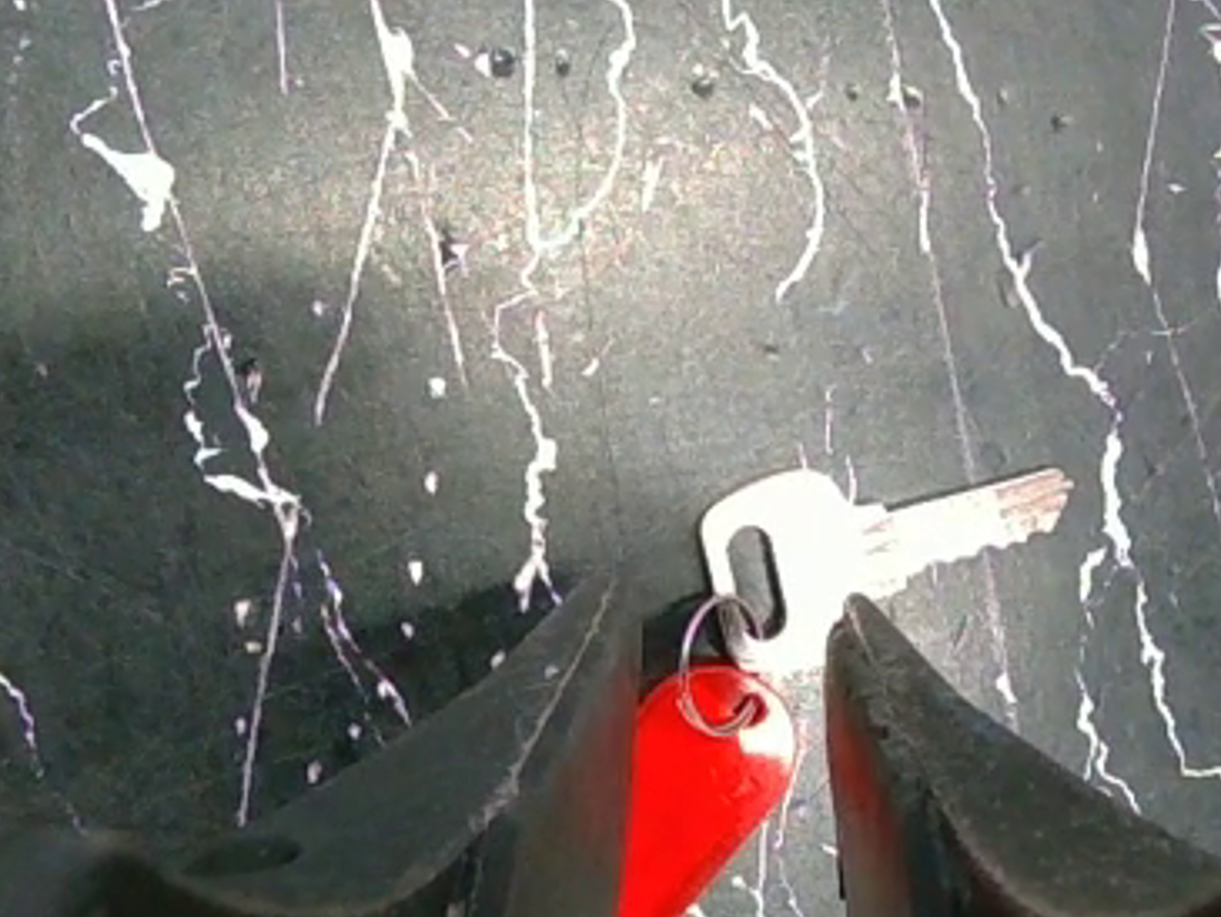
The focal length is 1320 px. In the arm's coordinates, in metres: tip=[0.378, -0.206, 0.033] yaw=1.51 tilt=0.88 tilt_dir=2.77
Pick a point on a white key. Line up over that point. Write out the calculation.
White key: at (837, 550)
Going straight down, the gripper lands at: (682, 596)
Offset right in the picture ≈ 0.020 m
Offset up in the picture ≈ 0.005 m
Picture right, in the arm's axes = (cos(yaw), sin(yaw)) = (cos(1.51), sin(1.51)) = (0.061, 0.998)
Picture up, in the arm's axes = (-sin(yaw), cos(yaw)) = (-0.998, 0.061)
Move = offset right * picture right + offset up * picture up = 0.020 * (0.061, 0.998) + 0.005 * (-0.998, 0.061) = (-0.004, 0.020) m
Target = tip + move = (0.378, -0.206) + (-0.004, 0.020) = (0.374, -0.186) m
Length of the move = sqrt((-0.004)^2 + 0.020^2) = 0.02040 m
Lined up before the move (within 0.02 m)? 0.02040 >= 0.02, so no
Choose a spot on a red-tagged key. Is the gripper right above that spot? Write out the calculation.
Red-tagged key: at (704, 791)
Going straight down, the gripper lands at: (682, 596)
Offset right in the picture ≈ 0.001 m
Offset up in the picture ≈ -0.024 m
Picture right, in the arm's axes = (cos(yaw), sin(yaw)) = (cos(1.51), sin(1.51)) = (0.061, 0.998)
Picture up, in the arm's axes = (-sin(yaw), cos(yaw)) = (-0.998, 0.061)
Move = offset right * picture right + offset up * picture up = 0.001 * (0.061, 0.998) + (-0.024) * (-0.998, 0.061) = (0.024, 0.000) m
Target = tip + move = (0.378, -0.206) + (0.024, 0.000) = (0.402, -0.206) m
Length of the move = sqrt(0.024^2 + 0.000^2) = 0.024 m
Lined up (within 0.02 m)? 0.024 >= 0.02, so no
